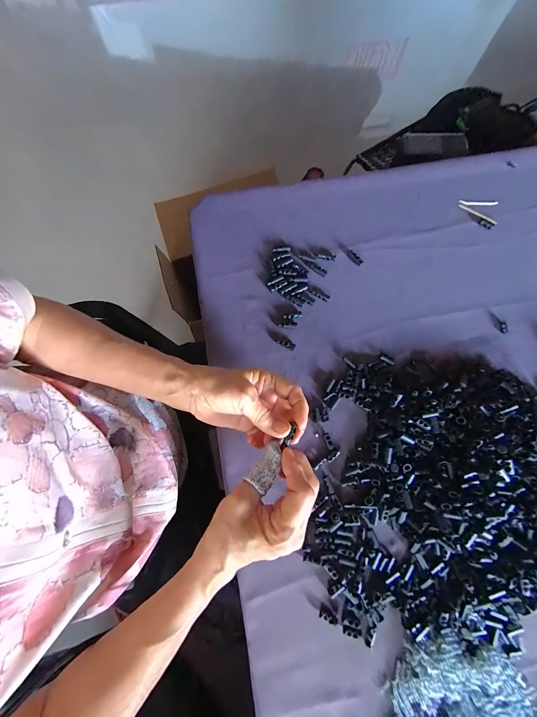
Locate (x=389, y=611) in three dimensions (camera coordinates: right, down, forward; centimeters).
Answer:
(12.8, 26.7, 28.9)

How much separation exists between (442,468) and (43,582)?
37.8cm

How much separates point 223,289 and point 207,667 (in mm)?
844

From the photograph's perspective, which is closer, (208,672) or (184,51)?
(208,672)

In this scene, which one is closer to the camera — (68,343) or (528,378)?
(68,343)

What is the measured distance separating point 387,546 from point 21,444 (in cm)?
35.9

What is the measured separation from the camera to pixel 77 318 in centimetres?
28.4

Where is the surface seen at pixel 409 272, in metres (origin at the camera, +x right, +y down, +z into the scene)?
(0.197, -0.120, 0.381)

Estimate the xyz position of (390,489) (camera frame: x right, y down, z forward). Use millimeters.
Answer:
(137, 147, 305)

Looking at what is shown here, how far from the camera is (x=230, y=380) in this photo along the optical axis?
255 mm

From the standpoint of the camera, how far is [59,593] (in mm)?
222

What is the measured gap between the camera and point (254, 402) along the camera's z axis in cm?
25.0

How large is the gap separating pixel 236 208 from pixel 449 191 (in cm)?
31.4

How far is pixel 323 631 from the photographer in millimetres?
292

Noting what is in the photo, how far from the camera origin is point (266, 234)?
1.273ft

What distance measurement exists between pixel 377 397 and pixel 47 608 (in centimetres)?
35.6

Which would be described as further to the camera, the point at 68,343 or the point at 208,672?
the point at 208,672

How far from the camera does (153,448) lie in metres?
0.330

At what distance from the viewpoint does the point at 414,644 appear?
284 millimetres

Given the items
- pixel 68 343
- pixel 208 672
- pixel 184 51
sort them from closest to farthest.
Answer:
pixel 68 343
pixel 208 672
pixel 184 51

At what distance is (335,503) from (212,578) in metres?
0.149

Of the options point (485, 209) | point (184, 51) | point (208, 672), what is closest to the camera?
point (485, 209)

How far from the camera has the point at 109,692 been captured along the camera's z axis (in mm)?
223
